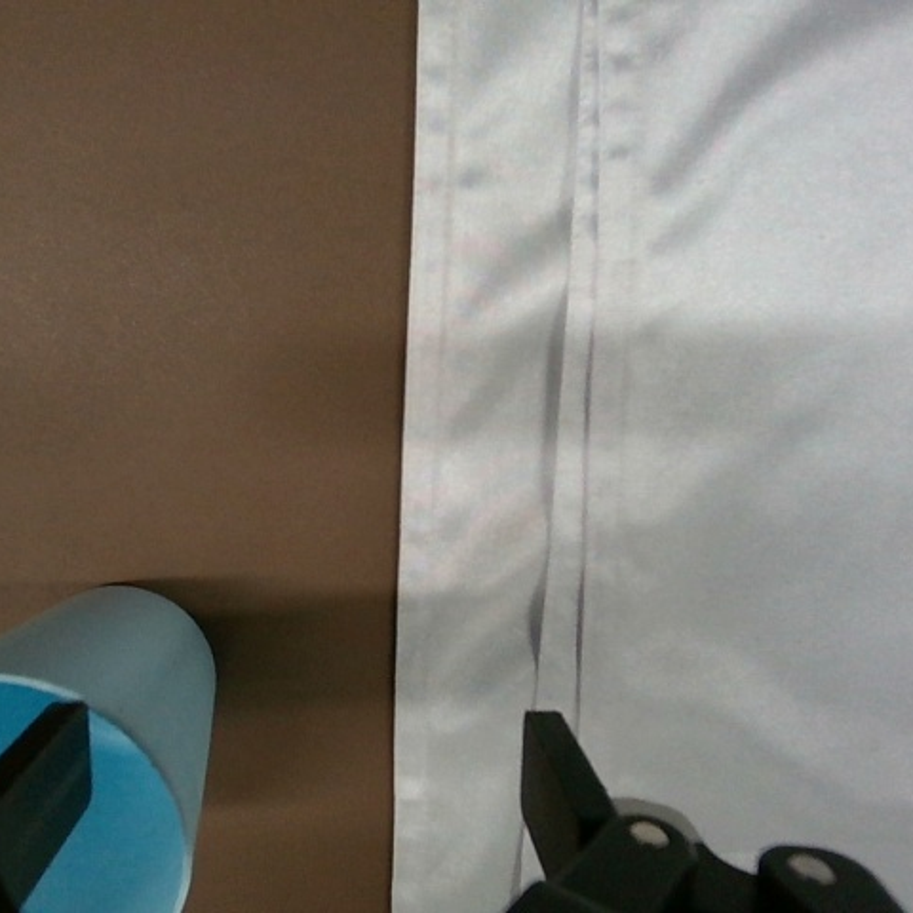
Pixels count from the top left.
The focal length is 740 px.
The up/down move of the end effector in its own frame that lines it up with the cloth at (679, 428) is 68mm up.
For the fingertips to be even with the light-blue plastic tumbler at (116, 647), the arm must advance 14mm.
The side offset from the fingertips to the light-blue plastic tumbler at (116, 647) works out to 47mm to the left.
